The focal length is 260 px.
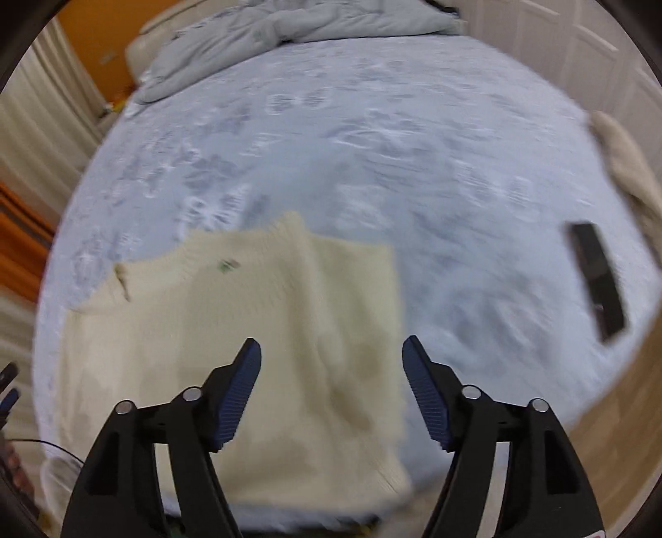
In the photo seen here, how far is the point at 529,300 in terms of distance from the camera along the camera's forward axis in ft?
0.661

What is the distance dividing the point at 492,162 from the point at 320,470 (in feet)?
1.350

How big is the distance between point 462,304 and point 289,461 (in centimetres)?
20.4

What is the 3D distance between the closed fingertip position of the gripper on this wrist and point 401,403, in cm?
10.3

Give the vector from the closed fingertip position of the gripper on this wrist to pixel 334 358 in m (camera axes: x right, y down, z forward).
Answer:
(0.001, 0.027, 0.070)

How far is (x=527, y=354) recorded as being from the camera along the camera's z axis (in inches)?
7.14

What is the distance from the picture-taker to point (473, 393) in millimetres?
71

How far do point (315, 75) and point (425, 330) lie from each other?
595mm

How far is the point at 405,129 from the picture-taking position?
323 mm

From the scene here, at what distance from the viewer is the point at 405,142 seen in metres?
0.310

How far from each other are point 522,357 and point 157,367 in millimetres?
372

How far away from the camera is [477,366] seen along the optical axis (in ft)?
0.617

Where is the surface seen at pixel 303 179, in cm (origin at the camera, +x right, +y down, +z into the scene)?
(-3.6, -12.4, 30.3)

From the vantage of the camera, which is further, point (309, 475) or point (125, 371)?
point (125, 371)

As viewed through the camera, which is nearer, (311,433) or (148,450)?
(148,450)

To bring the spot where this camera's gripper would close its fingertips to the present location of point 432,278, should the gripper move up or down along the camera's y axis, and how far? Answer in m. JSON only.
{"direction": "up", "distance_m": 0.037}

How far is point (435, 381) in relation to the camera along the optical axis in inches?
3.16

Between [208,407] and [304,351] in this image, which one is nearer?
[208,407]

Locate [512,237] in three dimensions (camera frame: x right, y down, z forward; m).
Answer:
(0.202, -0.047, 0.232)

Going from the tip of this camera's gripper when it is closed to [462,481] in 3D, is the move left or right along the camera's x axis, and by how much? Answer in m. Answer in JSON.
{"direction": "right", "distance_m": 0.030}

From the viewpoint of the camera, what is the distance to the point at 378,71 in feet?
1.432

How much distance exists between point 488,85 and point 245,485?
2.658ft

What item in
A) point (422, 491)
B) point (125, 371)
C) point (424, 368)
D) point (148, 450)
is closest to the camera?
point (148, 450)

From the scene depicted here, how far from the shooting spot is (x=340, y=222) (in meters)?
0.268

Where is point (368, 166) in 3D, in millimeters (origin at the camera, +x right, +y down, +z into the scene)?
(46, -139, 296)

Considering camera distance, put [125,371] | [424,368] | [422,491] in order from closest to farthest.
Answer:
1. [424,368]
2. [422,491]
3. [125,371]

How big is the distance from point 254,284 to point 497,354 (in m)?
0.240
